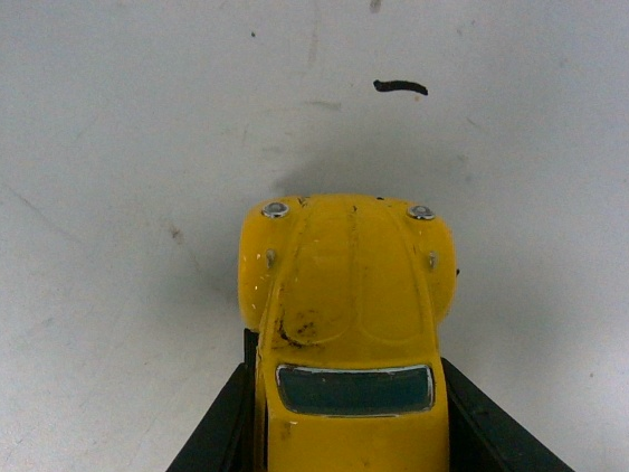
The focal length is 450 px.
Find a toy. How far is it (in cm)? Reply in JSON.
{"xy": [346, 324], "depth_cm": 8.2}
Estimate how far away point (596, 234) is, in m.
0.126
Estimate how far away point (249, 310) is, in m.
0.089
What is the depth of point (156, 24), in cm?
10.2
